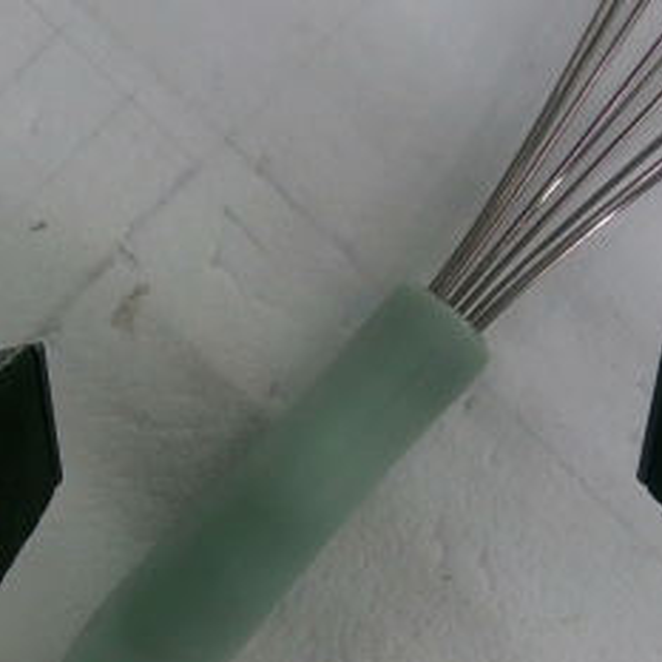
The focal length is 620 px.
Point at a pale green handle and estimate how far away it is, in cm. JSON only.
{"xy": [174, 620], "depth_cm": 11.0}
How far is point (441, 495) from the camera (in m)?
0.129
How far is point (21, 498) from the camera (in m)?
0.080
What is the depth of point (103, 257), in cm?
12.5
